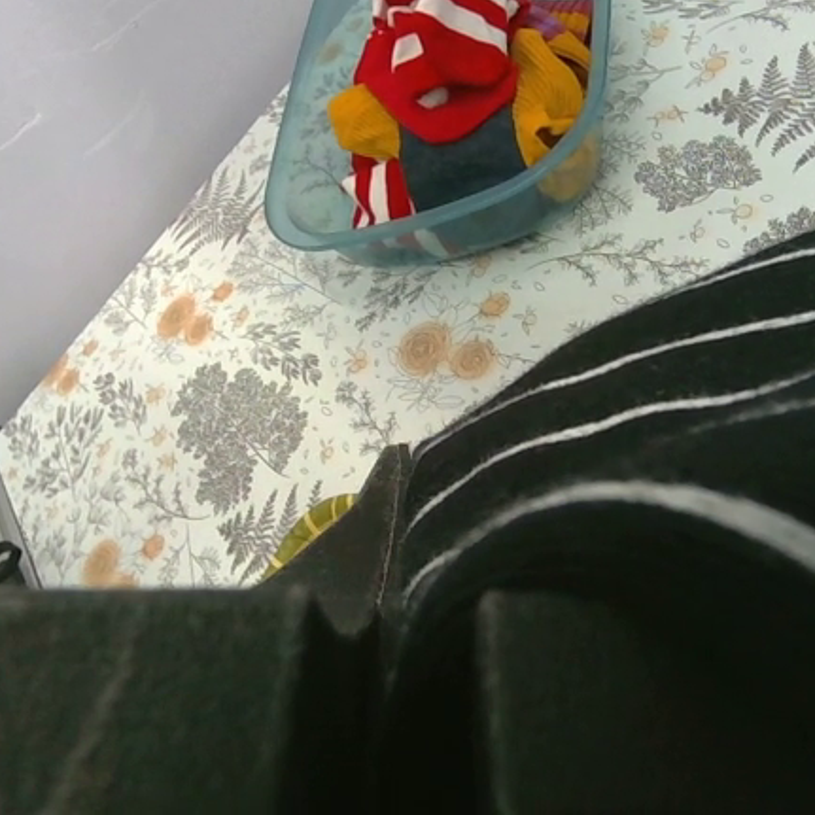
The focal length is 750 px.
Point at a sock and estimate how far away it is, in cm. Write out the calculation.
Location: (364, 125)
Edges: (341, 146), (387, 110)
Size in pixels = sqrt((387 - 341)^2 + (146 - 110)^2) = 58 px
Actual size ≈ 4.1 cm
Distance from the camera = focal length * actual size / size in pixels = 750 * 4.1 / 58 = 53.0 cm
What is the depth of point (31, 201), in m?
0.692
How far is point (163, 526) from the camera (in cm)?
54.3
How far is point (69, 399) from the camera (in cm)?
69.0
